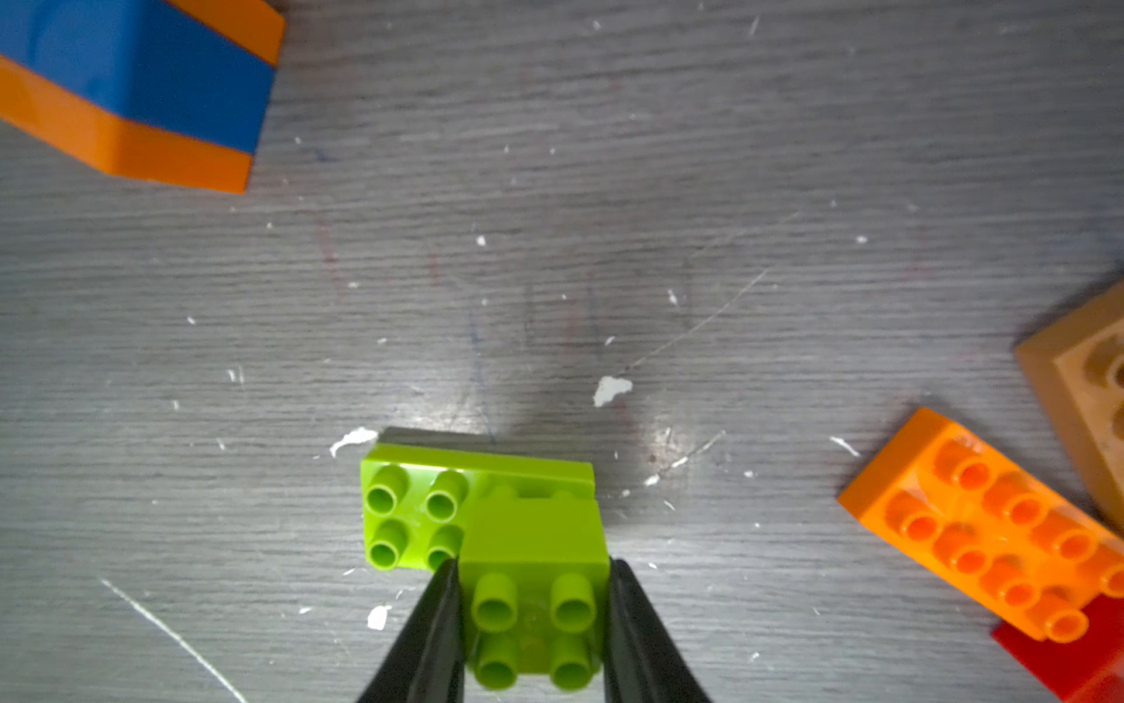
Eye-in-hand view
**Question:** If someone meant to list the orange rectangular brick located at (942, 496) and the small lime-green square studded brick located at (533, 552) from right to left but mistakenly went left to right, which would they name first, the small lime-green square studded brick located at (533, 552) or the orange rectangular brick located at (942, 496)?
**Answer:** the small lime-green square studded brick

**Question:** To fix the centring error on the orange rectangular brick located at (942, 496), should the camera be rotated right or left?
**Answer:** right

